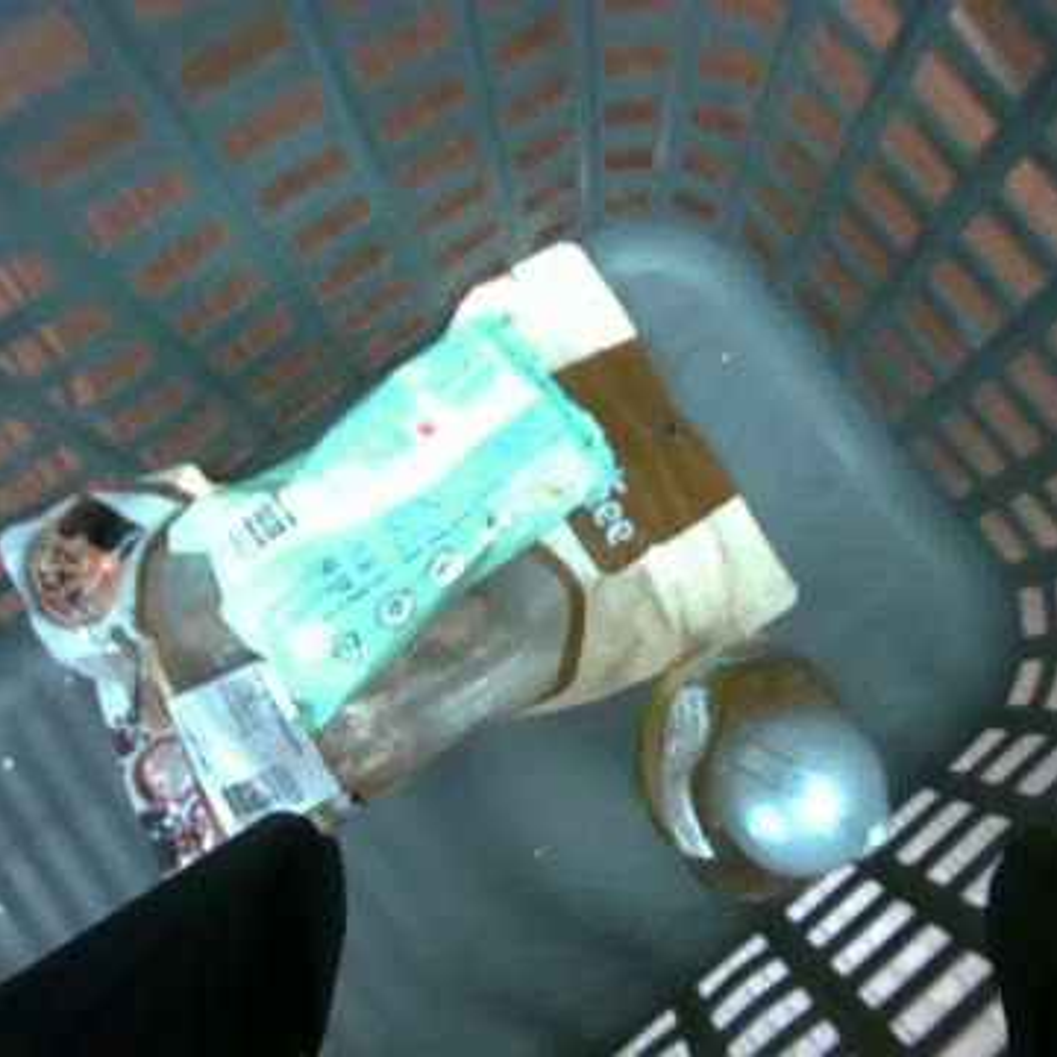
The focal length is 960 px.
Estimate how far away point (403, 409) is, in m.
0.29
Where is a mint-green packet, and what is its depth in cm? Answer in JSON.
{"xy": [465, 456], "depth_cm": 28.9}
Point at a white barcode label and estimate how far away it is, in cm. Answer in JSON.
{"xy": [256, 761], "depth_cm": 28.9}
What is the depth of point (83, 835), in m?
0.32
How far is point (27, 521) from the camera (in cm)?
27.7
